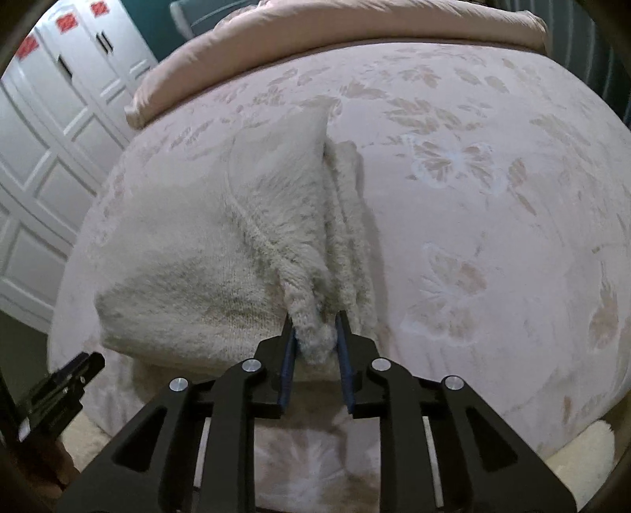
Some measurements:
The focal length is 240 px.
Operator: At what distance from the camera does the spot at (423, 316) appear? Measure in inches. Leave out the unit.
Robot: 6
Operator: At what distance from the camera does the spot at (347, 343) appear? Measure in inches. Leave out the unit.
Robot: 4
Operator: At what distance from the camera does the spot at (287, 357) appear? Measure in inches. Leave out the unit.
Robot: 3
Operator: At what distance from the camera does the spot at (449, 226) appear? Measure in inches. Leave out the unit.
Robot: 7
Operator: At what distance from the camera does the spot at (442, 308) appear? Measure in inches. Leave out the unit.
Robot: 6
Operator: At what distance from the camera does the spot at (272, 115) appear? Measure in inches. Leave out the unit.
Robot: 13
